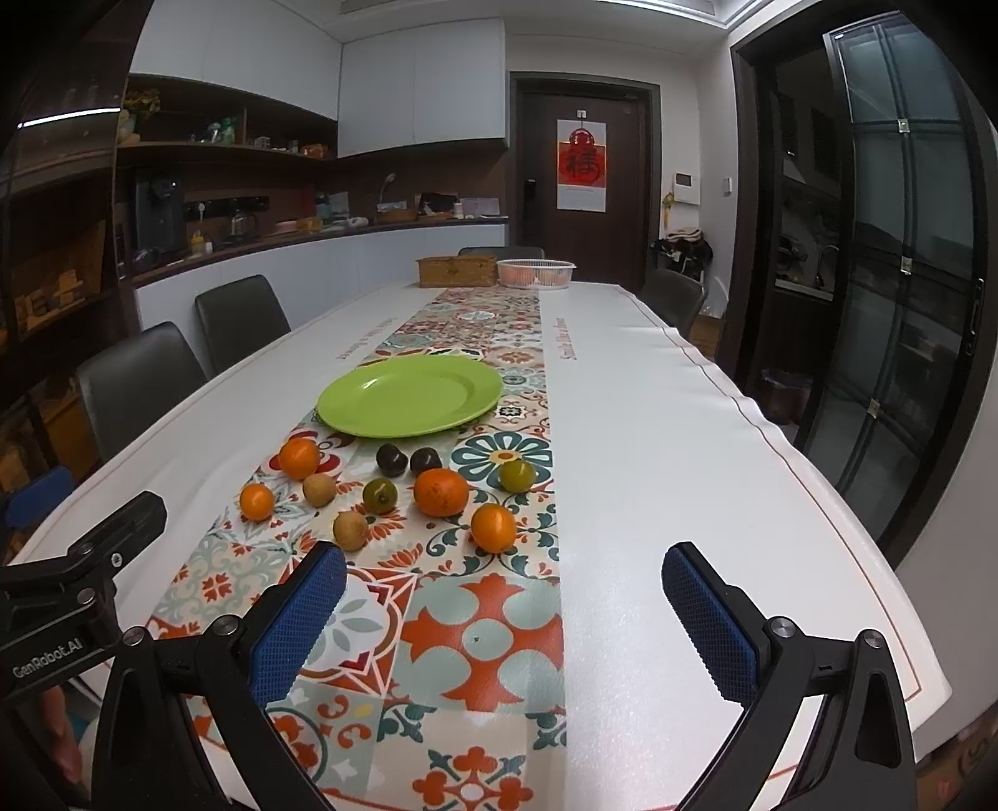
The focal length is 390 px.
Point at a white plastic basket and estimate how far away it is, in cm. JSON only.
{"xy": [524, 274], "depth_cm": 116.1}
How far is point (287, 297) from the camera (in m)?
1.402
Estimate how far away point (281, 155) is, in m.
1.383
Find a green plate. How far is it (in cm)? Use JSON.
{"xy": [417, 395], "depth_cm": 45.9}
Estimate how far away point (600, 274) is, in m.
2.470
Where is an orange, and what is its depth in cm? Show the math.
Pixel: (441, 491)
Opposite edges: (413, 492), (469, 492)
Size in pixels = 469 - 413 = 56 px
Physical size ~ 4.1 cm
Distance from the camera = focal length * physical size / size in pixels = 390 * 4.1 / 56 = 28.6 cm
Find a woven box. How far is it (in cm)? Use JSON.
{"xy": [438, 271], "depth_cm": 119.6}
